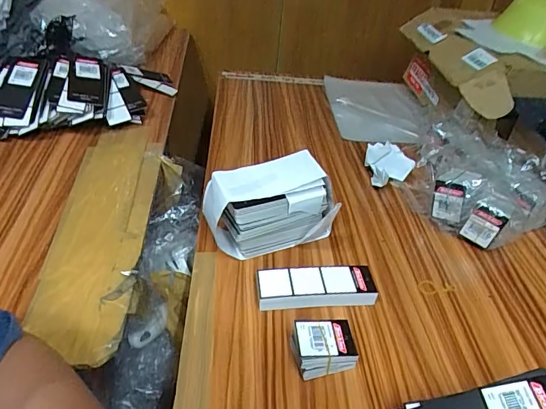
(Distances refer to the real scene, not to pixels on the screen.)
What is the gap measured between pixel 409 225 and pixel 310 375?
0.864 feet

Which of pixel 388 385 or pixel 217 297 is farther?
pixel 217 297

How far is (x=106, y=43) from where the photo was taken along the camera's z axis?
795 millimetres

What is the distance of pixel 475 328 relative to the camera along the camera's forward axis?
1.445 feet

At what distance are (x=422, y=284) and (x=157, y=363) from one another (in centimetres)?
33.4

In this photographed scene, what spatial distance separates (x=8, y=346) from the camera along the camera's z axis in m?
0.279

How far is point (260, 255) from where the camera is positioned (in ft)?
1.614

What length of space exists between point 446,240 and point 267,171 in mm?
251

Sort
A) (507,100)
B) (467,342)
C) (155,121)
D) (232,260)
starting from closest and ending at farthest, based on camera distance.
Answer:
(467,342) < (232,260) < (507,100) < (155,121)

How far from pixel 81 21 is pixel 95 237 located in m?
0.493

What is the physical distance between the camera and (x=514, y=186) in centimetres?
54.3

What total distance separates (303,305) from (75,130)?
0.460 metres

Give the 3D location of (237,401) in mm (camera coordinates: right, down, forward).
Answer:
(-31, 168, 364)

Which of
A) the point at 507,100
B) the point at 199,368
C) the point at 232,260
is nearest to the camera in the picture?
the point at 199,368

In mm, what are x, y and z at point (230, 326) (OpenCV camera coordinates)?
(-41, 118, 415)

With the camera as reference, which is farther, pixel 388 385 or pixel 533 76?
pixel 533 76

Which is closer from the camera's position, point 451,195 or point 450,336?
point 450,336

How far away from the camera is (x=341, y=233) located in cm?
53.7

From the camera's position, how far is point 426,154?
0.599 m

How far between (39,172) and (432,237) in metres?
0.542

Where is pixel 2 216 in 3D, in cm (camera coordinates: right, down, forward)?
(-32.6, 1.4, 51.5)

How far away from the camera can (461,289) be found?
1.557 feet

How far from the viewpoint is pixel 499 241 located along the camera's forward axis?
0.516 meters
